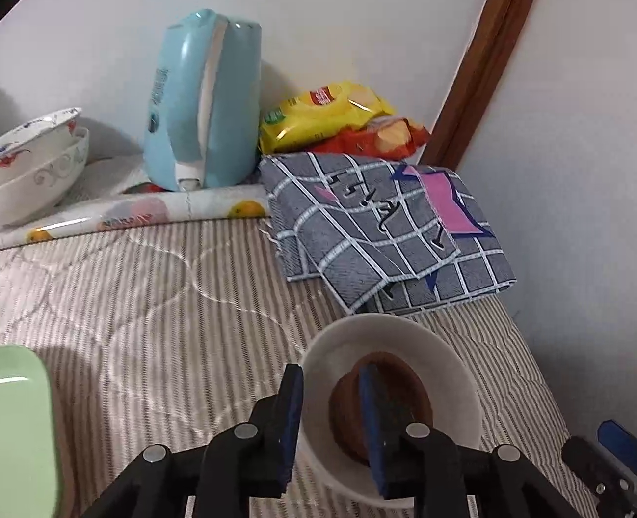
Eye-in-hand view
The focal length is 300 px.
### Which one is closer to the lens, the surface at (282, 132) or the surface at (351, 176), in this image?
surface at (351, 176)

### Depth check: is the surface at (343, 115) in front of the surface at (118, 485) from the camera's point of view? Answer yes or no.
No.

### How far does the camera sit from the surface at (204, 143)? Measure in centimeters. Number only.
28.1

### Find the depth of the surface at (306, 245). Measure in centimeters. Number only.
24.8

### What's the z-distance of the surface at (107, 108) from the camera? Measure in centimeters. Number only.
32.7

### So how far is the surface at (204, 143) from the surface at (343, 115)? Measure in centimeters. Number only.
17.9

